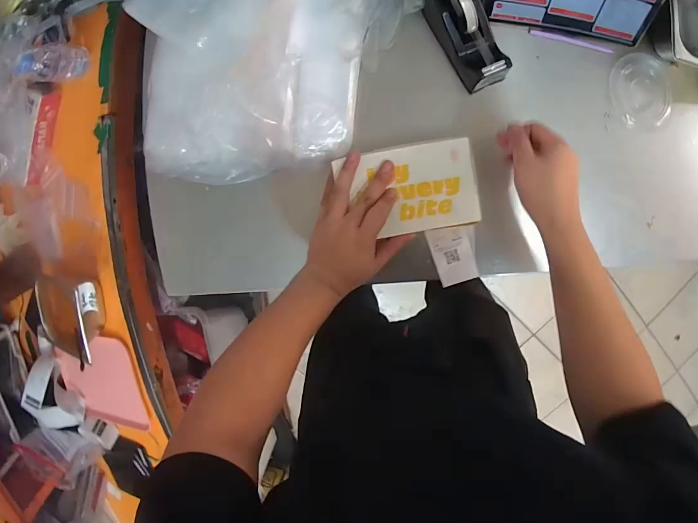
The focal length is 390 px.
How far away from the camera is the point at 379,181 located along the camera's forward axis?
0.486 m

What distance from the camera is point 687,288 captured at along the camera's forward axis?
4.317 feet

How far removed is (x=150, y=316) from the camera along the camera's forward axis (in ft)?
2.478

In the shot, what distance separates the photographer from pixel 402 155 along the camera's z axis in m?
0.481

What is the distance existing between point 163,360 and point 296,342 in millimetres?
522

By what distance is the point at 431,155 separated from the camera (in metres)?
0.477

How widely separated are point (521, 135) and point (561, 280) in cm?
16.5

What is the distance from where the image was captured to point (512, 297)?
56.38 inches

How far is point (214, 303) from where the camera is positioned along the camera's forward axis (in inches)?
49.37

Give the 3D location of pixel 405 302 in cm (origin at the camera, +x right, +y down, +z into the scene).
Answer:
(21.1, 15.2, 145.0)

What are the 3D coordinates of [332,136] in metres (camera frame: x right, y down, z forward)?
(-0.028, -0.166, 0.510)

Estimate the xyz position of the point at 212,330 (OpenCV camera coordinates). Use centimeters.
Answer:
(-44.6, 21.3, 119.2)

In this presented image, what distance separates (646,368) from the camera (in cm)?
30.6

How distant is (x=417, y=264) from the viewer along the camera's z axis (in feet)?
1.857
